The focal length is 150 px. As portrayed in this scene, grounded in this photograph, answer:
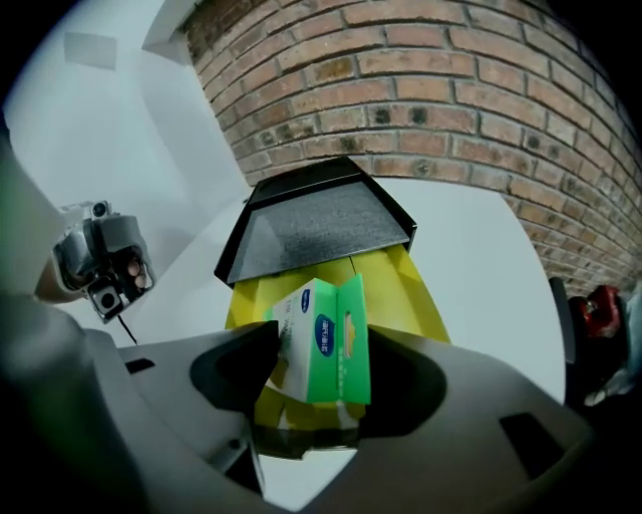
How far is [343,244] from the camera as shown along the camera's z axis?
0.152 m

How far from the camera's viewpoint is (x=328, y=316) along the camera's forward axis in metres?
0.084

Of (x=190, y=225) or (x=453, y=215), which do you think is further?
(x=190, y=225)

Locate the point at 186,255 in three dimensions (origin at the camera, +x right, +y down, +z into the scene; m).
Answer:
(-0.381, 0.014, 0.359)

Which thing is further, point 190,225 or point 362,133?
point 190,225

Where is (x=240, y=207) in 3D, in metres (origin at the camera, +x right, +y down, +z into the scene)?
(-0.255, -0.144, 0.460)

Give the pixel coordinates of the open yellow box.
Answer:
(417,291)

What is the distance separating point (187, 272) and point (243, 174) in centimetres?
42.2

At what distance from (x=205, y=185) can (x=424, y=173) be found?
655mm

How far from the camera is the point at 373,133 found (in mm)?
283

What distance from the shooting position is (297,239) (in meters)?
0.174

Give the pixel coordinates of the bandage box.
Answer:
[327,341]

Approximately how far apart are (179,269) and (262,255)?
35.0 cm

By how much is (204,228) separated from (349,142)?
53.2 cm

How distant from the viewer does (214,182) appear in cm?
44.6

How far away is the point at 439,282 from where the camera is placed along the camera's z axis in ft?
0.525

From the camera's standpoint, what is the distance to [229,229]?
15.05 inches

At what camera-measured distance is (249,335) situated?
6.7cm

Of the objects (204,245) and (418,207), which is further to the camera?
(204,245)
